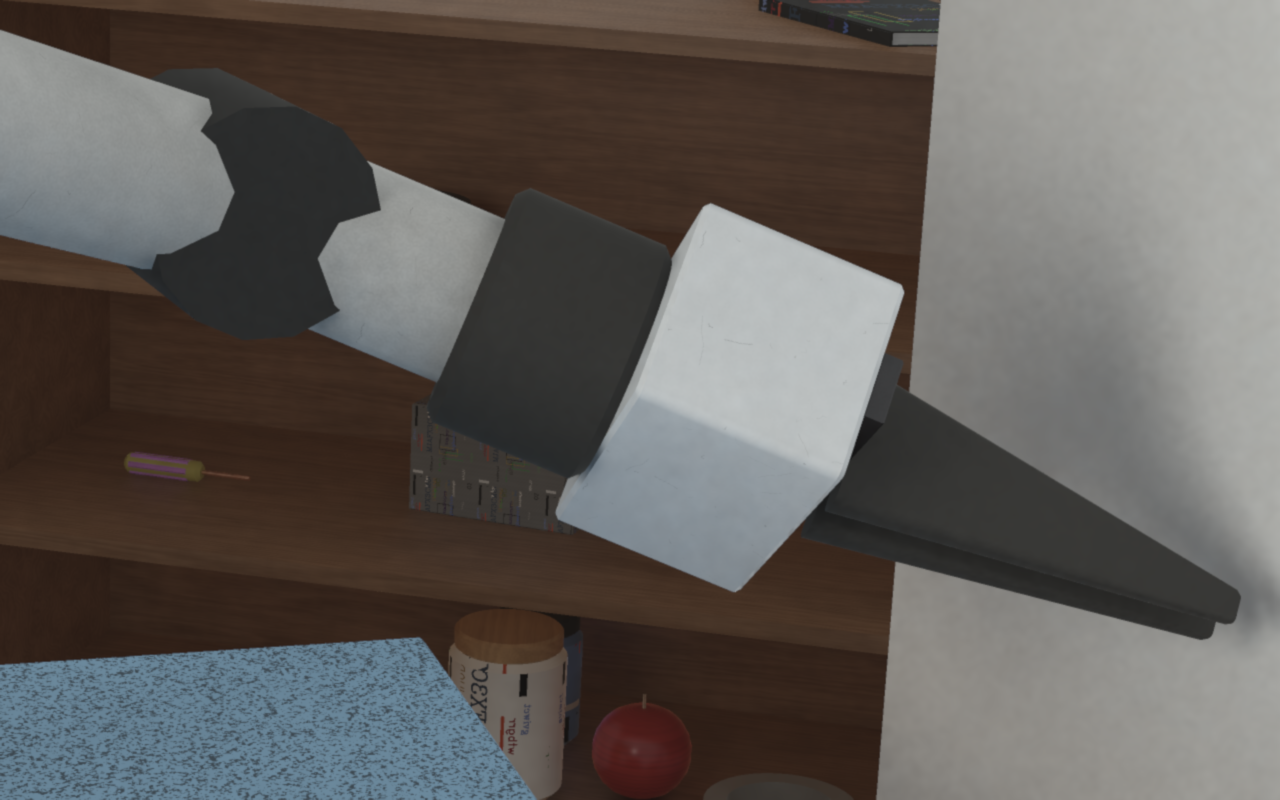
distance camera to point column 1126, row 265: 0.8 meters
camera-nearest of point column 589, row 446 and point column 286, row 620: point column 589, row 446
depth at point column 230, row 595: 2.1 meters
